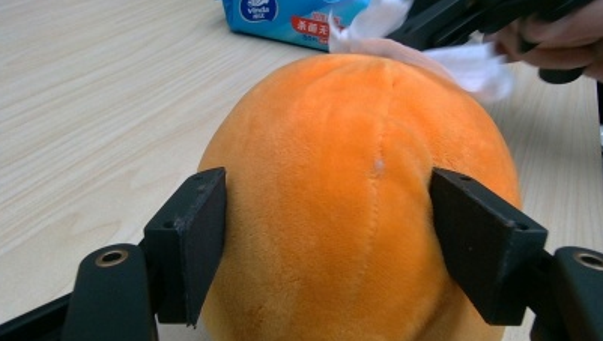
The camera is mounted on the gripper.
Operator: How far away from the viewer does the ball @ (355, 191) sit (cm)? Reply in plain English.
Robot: Measured from the camera, the ball @ (355, 191) is 7.9cm away.
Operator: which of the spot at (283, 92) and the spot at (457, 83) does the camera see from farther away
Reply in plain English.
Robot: Of the spot at (283, 92) and the spot at (457, 83), the camera is farther from the spot at (457, 83).
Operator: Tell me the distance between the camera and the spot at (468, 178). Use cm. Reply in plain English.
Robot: By my estimate, the spot at (468, 178) is 8.4cm from the camera.
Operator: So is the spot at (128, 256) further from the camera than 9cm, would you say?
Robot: no
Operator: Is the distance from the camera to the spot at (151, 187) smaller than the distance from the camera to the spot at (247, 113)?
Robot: no
